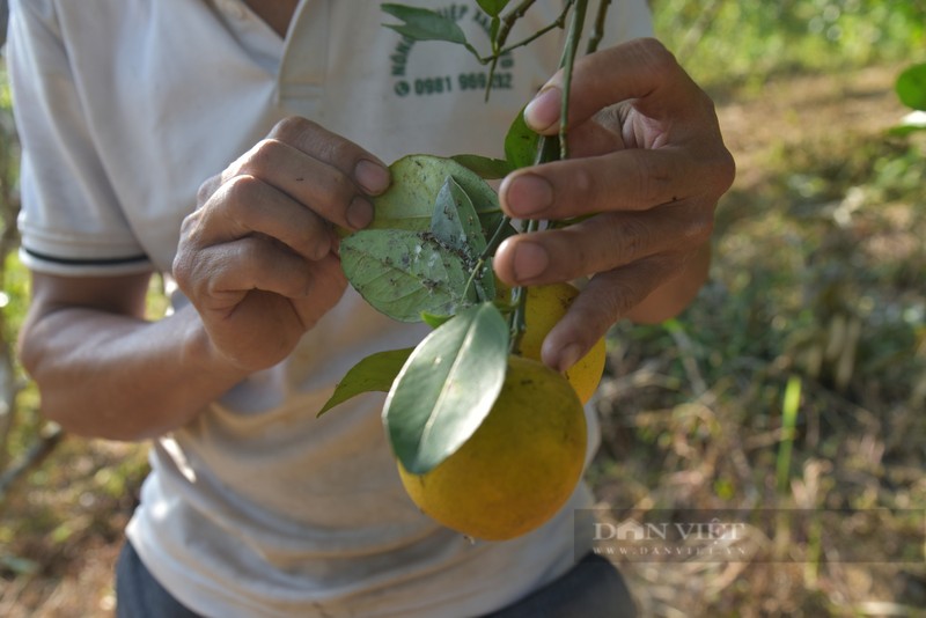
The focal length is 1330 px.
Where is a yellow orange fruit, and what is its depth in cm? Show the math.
Position in the image: (509, 461)
Edges: (449, 525), (572, 389)
Span in the image = sqrt((572 - 449)**2 + (525 - 389)**2) = 183 px
Physical span ~ 7.0 cm
Distance from the camera = focal length * physical span / span in the image = 1330 * 7.0 / 183 = 50.9 cm
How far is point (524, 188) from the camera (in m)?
0.519
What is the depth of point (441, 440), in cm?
47.1
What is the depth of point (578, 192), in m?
0.530
